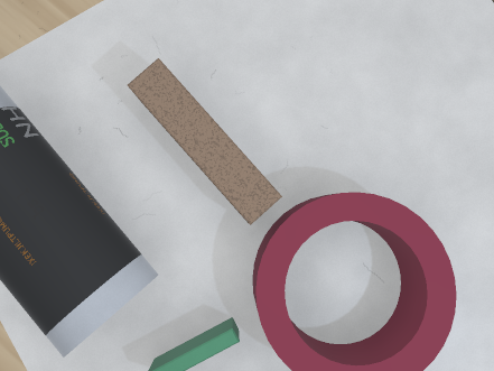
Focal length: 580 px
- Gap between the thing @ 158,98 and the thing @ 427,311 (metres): 0.011 m
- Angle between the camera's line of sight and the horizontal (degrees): 87 deg
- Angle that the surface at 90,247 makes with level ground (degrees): 38 deg
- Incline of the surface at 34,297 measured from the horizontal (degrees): 32 deg
